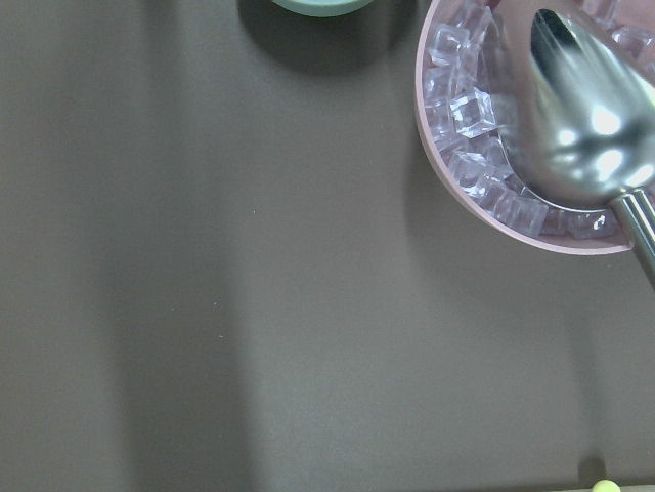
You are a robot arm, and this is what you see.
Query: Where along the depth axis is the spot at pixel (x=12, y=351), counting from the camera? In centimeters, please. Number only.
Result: 35.5
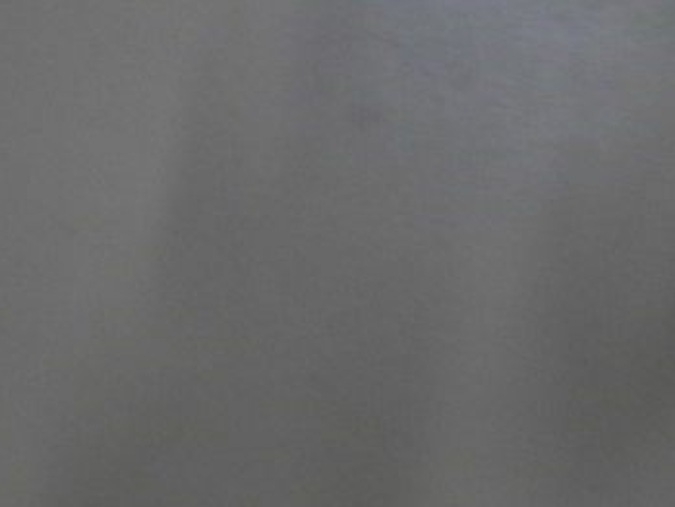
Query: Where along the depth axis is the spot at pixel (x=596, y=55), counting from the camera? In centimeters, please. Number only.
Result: 31.9
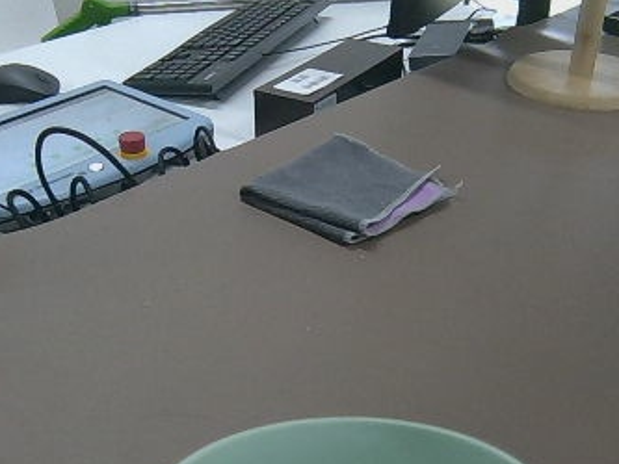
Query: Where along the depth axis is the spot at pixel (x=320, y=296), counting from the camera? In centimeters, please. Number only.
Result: 56.6
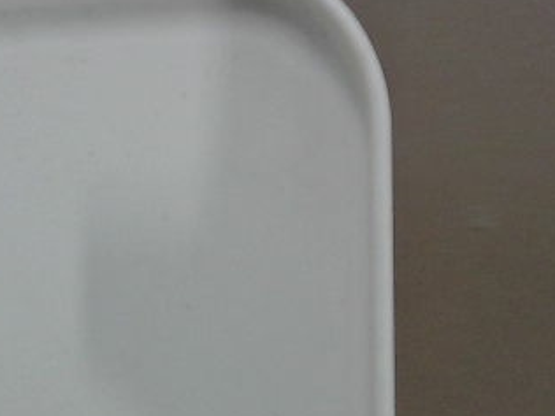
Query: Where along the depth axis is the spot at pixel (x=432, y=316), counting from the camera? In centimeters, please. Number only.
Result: 22.2
